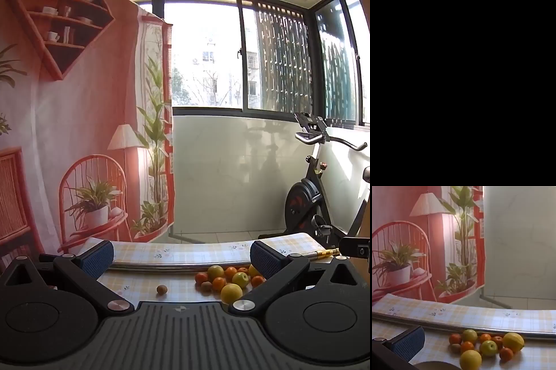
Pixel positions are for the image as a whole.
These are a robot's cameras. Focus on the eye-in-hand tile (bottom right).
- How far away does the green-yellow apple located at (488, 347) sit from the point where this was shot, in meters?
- Looks like 0.527 meters.
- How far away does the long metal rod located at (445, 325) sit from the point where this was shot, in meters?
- Looks like 0.636 meters.
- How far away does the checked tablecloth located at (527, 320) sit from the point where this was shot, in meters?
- Looks like 0.708 meters.
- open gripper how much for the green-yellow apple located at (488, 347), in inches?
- Just about 2.0 inches.
